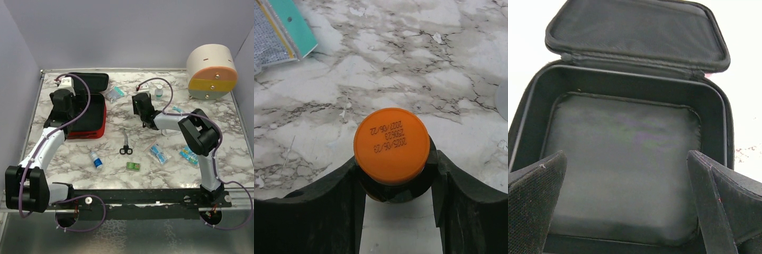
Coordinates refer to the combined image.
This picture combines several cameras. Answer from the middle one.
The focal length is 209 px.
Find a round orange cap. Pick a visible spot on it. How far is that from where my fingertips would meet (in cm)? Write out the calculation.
Where the fingertips would meet: pixel (400, 153), depth ≈ 14.9 cm
Round orange cap: pixel (391, 144), depth ≈ 8.5 cm
Forward = object depth - fingertip depth = 8.5 - 14.9 = -6.4 cm
Right of the fingertips ≈ 0.0 cm
Down from the fingertips ≈ -1.2 cm
Straight-line distance = √(forward² + right² + down²) = √((-6.4)² + 0.0² + (-1.2)²) = 6.5 cm
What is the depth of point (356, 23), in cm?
20.6
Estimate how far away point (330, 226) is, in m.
0.070
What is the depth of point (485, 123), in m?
0.190
